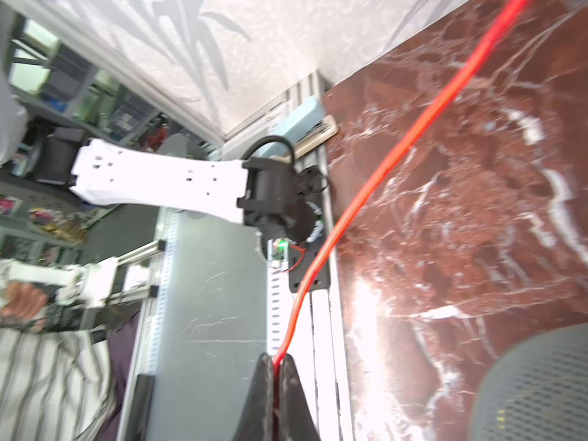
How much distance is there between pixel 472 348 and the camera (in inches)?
10.32

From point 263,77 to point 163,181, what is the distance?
37.0 centimetres

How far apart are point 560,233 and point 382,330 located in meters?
0.190

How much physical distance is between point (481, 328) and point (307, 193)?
0.272 m

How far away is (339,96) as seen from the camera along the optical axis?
0.471 m

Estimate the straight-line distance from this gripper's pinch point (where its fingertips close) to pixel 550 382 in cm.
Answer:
20.9

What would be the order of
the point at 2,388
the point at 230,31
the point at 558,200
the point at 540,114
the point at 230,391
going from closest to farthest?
the point at 558,200
the point at 540,114
the point at 230,391
the point at 230,31
the point at 2,388

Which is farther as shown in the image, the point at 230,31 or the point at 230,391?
the point at 230,31

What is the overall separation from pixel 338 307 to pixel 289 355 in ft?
0.906

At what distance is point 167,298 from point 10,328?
456mm

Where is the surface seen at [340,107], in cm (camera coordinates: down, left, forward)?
(-19.2, -8.2, 46.1)

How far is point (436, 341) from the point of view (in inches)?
11.01

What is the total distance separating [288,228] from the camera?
31.5cm

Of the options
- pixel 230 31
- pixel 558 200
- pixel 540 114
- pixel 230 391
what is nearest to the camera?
pixel 558 200

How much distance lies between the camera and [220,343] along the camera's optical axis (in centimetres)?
44.7

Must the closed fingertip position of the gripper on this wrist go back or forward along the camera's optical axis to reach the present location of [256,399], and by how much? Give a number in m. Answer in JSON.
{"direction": "back", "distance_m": 0.025}

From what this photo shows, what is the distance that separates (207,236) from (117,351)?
517 millimetres

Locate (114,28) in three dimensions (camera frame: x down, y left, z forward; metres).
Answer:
(-0.330, 0.331, 0.429)

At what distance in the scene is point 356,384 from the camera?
12.14 inches

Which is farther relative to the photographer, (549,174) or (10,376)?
(10,376)

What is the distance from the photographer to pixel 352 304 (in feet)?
1.119

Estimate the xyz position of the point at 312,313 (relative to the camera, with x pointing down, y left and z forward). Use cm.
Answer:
(12.9, -2.5, 36.9)

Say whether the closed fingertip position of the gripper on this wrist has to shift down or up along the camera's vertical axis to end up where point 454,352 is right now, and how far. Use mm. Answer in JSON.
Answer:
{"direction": "down", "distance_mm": 76}

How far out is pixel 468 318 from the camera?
0.271 m

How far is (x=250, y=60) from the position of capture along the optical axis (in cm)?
50.4

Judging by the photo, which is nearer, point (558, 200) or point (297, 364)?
point (558, 200)

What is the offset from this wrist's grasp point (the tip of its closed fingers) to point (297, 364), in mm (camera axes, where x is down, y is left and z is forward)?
(141, -13, 262)
